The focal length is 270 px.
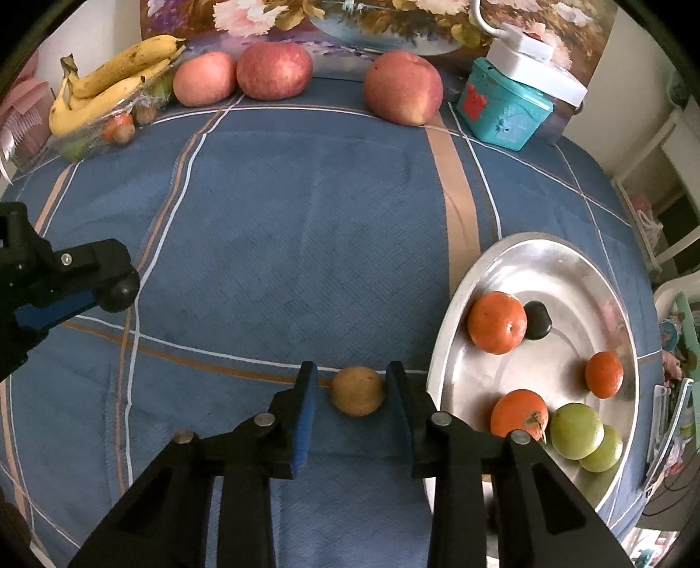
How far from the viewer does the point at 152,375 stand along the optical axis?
121mm

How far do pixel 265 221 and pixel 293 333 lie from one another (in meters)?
0.074

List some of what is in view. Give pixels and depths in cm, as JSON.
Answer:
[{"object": "small brown fruit", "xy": [358, 391], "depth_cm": 11.7}, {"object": "teal box", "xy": [503, 109], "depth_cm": 18.2}, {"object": "silver dish", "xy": [569, 262], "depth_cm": 15.7}]

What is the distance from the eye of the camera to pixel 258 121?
191 mm

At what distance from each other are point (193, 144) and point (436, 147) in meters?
0.215

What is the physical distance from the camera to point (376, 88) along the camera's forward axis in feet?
0.598

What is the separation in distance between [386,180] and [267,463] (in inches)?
7.15

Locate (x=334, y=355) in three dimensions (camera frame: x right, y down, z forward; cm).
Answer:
(-0.8, 2.9, 14.0)

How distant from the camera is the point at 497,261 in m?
0.138

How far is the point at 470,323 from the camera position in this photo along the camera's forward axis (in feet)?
0.461

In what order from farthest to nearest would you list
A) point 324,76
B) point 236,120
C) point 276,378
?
point 324,76, point 236,120, point 276,378

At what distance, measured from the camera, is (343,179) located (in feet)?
0.572

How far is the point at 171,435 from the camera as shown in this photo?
113mm

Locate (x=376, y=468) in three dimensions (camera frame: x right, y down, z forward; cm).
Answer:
(1.4, 9.0, 12.2)

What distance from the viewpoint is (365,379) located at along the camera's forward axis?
0.393 feet

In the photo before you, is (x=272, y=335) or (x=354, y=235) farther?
(x=354, y=235)

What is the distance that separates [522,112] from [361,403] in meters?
0.299

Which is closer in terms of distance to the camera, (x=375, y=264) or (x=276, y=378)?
(x=276, y=378)
